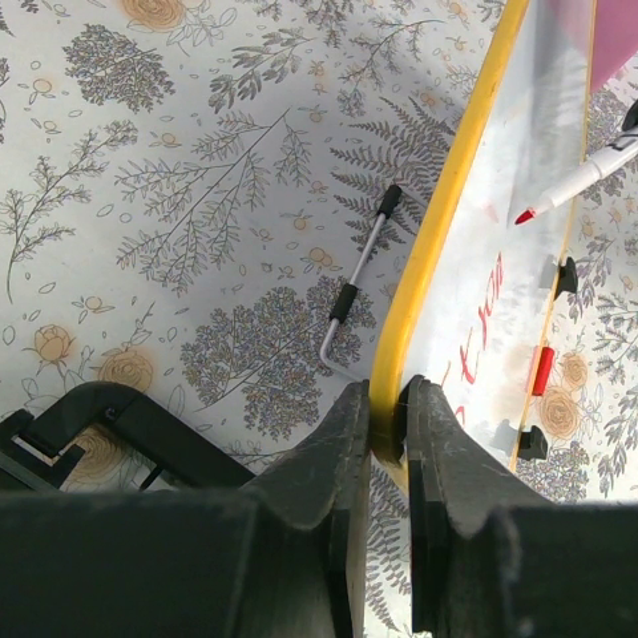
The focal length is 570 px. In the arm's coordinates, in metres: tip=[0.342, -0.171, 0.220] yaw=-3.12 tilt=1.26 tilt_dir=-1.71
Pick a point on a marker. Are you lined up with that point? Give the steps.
Marker: pixel (634, 140)
Going straight down, the gripper lands at: (233, 468)
Error right in the image ≈ 0.090 m
Error up in the image ≈ 0.104 m
Image right, in the arm's axes = (cos(yaw), sin(yaw)) = (cos(-3.12), sin(-3.12)) = (-1.000, -0.022)
Image up, in the arm's axes = (-sin(yaw), cos(yaw)) = (0.022, -1.000)
Move = error right × image right + error up × image up = 0.090 × (-1.000, -0.022) + 0.104 × (0.022, -1.000) = (-0.088, -0.106) m
Target = tip + move = (0.342, -0.171) + (-0.088, -0.106) = (0.254, -0.277) m
Length of the move = √((-0.088)² + (-0.106)²) = 0.138 m
Lined up (within 0.02 m)? 0.138 ≥ 0.02, so no
